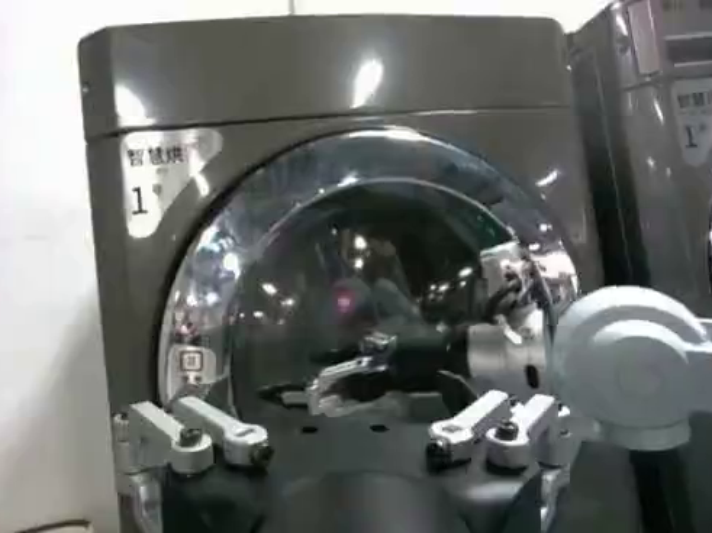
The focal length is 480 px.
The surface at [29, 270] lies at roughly 46.0 in from the camera.
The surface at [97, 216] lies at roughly 21.5 in from the camera.
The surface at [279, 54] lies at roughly 22.8 in from the camera.
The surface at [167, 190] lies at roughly 21.1 in from the camera.
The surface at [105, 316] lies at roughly 21.4 in from the camera.
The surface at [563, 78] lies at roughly 28.0 in from the camera.
